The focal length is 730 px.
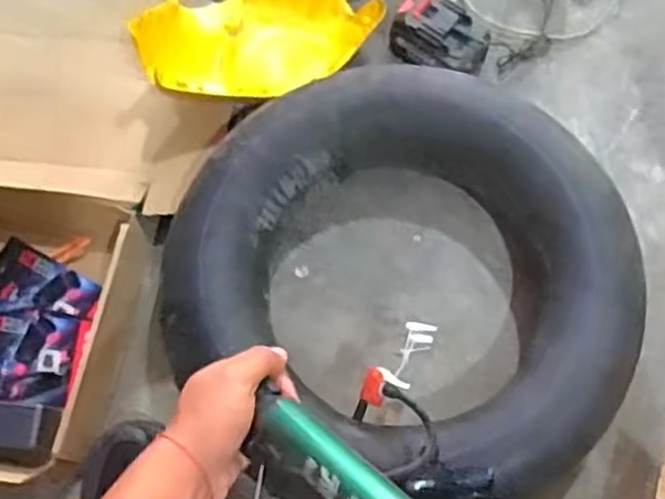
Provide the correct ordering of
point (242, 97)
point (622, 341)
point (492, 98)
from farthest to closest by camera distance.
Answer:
point (242, 97)
point (492, 98)
point (622, 341)

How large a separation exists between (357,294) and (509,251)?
0.184 metres

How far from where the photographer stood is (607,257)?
74.4cm

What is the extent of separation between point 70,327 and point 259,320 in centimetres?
24.0

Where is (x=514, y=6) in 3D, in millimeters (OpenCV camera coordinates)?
(240, -309, 991)

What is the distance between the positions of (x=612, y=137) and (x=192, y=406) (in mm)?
671

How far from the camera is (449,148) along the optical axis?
2.656 ft

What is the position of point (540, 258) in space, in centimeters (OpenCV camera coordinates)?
(22.7, 1.2, 78.4)

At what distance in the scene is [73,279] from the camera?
0.894m

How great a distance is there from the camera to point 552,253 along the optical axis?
768 millimetres

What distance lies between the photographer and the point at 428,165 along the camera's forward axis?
82.4cm

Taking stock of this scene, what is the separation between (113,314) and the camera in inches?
31.88

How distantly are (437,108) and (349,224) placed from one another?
17.0 centimetres

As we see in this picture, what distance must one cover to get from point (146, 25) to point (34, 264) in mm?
303

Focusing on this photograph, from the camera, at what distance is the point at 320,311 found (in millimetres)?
855

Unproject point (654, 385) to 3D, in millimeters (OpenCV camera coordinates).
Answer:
(374, 158, 807)

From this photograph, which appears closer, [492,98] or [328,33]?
[492,98]

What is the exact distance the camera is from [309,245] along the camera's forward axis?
87.2cm

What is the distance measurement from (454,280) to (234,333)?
26.8cm

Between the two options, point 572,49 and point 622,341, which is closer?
point 622,341

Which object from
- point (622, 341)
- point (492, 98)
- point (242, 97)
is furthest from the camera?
point (242, 97)

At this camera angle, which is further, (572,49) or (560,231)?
(572,49)

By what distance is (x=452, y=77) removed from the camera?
2.691 ft
